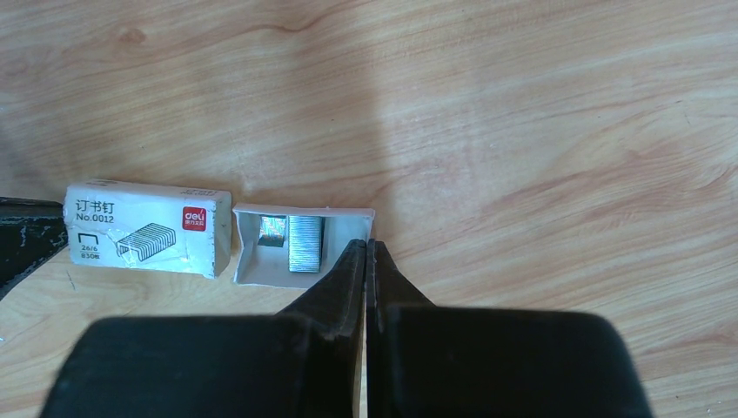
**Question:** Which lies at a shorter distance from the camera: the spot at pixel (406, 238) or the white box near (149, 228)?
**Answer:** The white box near (149, 228)

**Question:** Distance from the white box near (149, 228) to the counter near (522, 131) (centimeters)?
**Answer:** 14.5 centimeters

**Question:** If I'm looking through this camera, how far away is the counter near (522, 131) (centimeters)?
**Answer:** 14.5 centimeters

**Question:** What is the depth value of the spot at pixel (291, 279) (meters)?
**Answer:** 0.149 meters

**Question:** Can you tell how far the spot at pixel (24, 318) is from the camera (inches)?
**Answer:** 6.5 inches

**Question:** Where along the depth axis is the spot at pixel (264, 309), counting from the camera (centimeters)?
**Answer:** 16.5 centimeters

